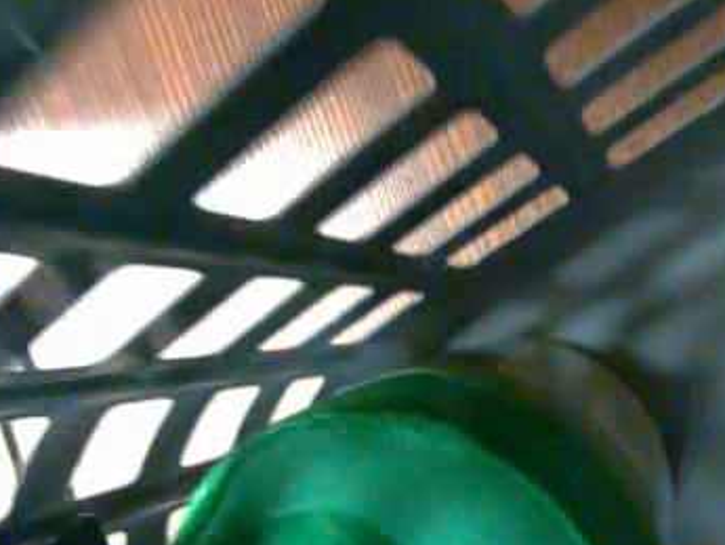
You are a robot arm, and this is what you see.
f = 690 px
Prompt: distance camera point (698,424)
A. 111.6 cm
B. 55.4 cm
C. 13.6 cm
D. 27.5 cm
Response: C.

Prompt: Find the distance between point (299,499) and the camera.
A. 14.9 cm
B. 7.9 cm
Response: B.

Prompt: how far apart point (717,238) and point (494,337)
A. 5.3 cm
B. 10.5 cm
Response: A.

